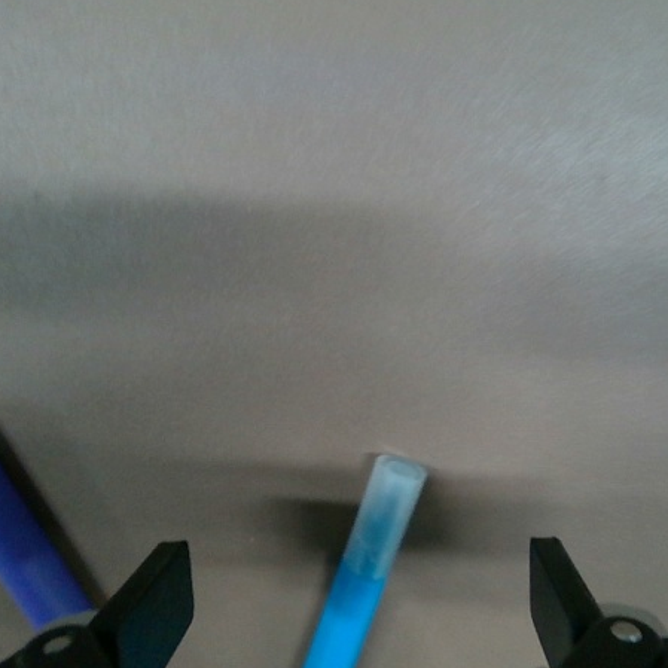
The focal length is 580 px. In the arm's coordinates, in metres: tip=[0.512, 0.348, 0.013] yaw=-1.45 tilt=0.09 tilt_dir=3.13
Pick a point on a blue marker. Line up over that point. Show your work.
Blue marker: at (360, 577)
Going straight down, the gripper lands at: (362, 538)
Offset right in the image ≈ 0.000 m
Offset up in the image ≈ -0.012 m
Image right, in the arm's axes = (cos(yaw), sin(yaw)) = (cos(-1.45), sin(-1.45)) = (0.121, -0.993)
Image up, in the arm's axes = (-sin(yaw), cos(yaw)) = (0.993, 0.121)
Move = offset right * image right + offset up * image up = 0.000 * (0.121, -0.993) + (-0.012) * (0.993, 0.121) = (-0.012, -0.001) m
Target = tip + move = (0.512, 0.348) + (-0.012, -0.001) = (0.500, 0.347) m
Distance to move = sqrt((-0.012)^2 + (-0.001)^2) = 0.012 m
Lined up before moving (within 0.02 m)? 0.012 < 0.02, so yes
